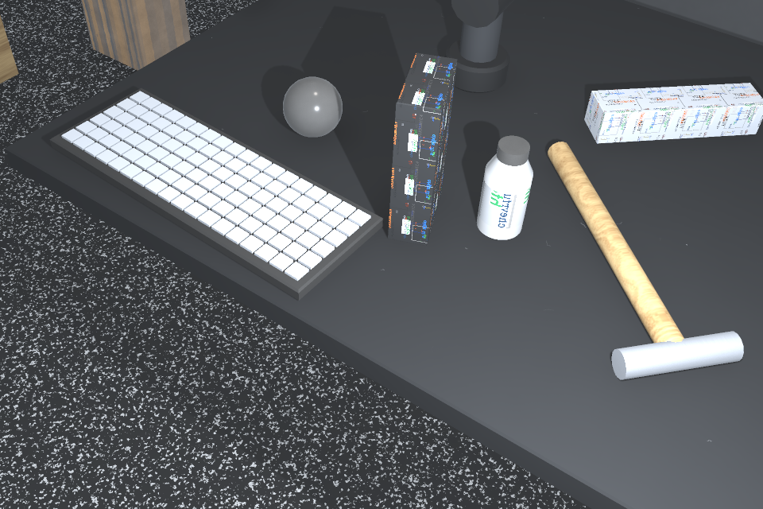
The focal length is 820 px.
Prompt: For this image, determine the depth of the box at (420, 146).
Response: 0.736 meters

Prompt: Need depth of the hammer at (640, 290) from the camera.
Response: 0.755 meters

Prompt: Nearer to camera: pixel (75, 29), or the ball at (312, 106)?
Response: The ball at (312, 106)

Prompt: dist the hammer at (640, 290) to the bottle at (505, 189)?
Response: 0.155 meters

Prompt: Does pixel (7, 75) fall at a range of less than 1 meter from the camera? Return a boolean.
Response: False

Prompt: Give me the range from the camera to the bottle at (505, 189).
Response: 0.783 meters

Prompt: Depth ordering question: pixel (313, 218) in front of pixel (756, 157) relative to the camera? Return a boolean.
Response: True

Prompt: What's the depth of pixel (610, 126) in this frame?
Response: 0.933 meters

